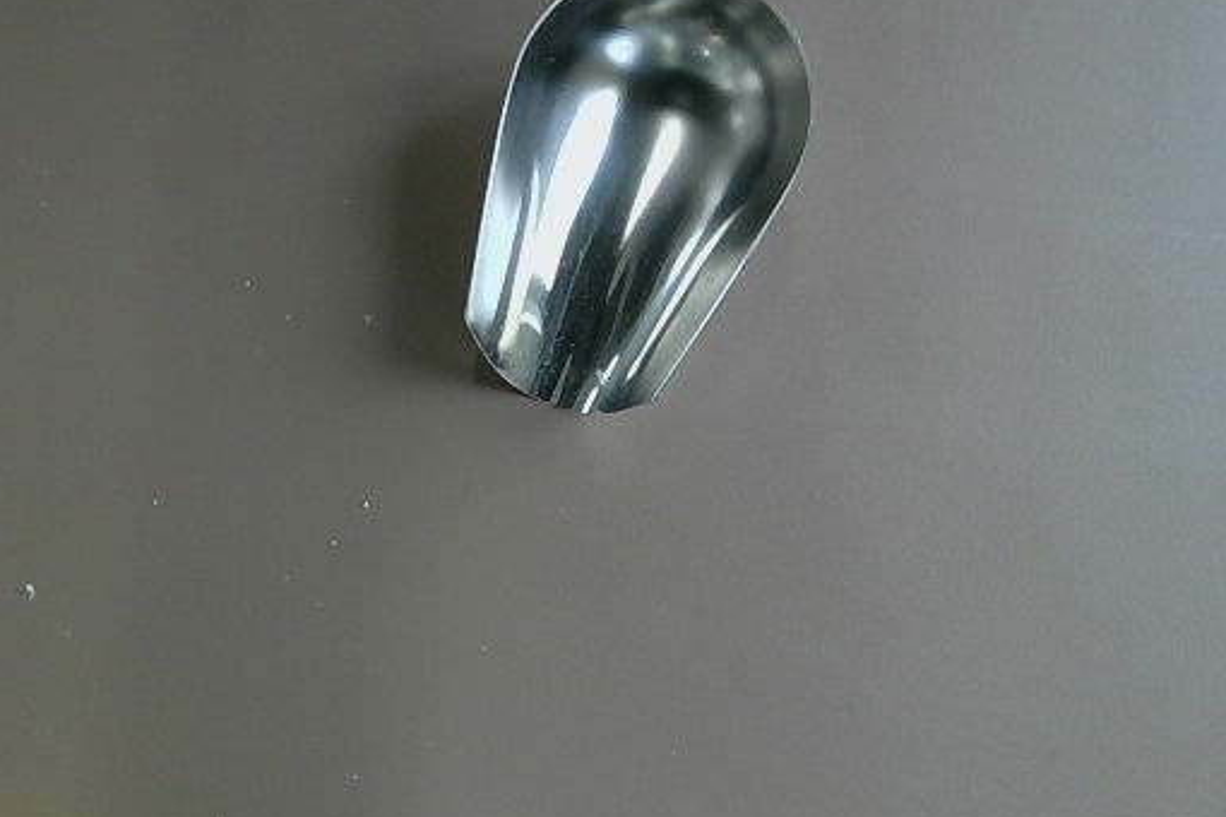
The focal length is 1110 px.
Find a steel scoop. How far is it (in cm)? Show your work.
Position in the image: (657, 104)
Endpoints: (523, 48), (808, 119)
Apparent span = sqrt((808 - 523)^2 + (119 - 48)^2) = 294 px
Actual span: about 9.5 cm
Distance = focal length * actual span / apparent span = 1110 * 9.5 / 294 = 35.9 cm
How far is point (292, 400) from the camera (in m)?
0.381
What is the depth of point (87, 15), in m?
0.403
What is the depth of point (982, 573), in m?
0.374
